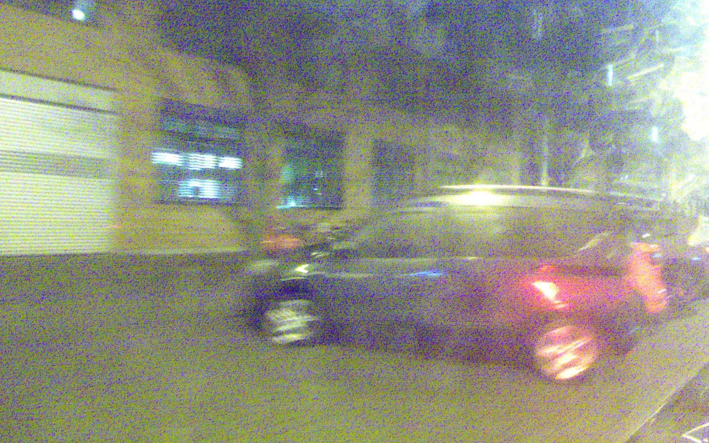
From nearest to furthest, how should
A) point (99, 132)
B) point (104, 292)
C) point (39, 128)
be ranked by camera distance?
point (104, 292), point (39, 128), point (99, 132)

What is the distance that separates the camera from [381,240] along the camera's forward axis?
14.6 feet

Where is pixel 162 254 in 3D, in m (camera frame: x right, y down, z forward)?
(-4.68, 0.77, 10.35)

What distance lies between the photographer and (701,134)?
44.9 metres

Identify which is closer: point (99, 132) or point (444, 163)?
point (99, 132)

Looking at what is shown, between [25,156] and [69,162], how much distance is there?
0.78m

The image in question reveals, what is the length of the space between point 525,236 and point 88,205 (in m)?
9.64

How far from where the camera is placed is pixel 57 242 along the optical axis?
31.0ft

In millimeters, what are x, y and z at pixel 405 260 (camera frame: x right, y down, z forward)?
(535, 387, 4389)

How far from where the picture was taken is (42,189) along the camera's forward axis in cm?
924

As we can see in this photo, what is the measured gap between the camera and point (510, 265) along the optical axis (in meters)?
4.12

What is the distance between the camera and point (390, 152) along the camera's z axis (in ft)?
52.7

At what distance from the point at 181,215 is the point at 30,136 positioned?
11.4 ft

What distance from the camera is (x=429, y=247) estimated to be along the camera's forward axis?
436 centimetres

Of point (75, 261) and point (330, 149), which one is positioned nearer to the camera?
point (75, 261)

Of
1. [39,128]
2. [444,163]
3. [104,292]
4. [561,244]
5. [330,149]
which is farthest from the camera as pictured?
[444,163]

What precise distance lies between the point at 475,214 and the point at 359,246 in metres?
1.28

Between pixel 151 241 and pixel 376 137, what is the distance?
8.31 metres

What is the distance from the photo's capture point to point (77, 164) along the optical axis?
9.62 metres

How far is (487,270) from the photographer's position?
415 centimetres

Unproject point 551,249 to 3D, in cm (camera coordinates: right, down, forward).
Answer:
(188, 25, 401)

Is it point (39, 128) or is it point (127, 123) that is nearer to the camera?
point (39, 128)

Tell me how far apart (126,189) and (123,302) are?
511 centimetres
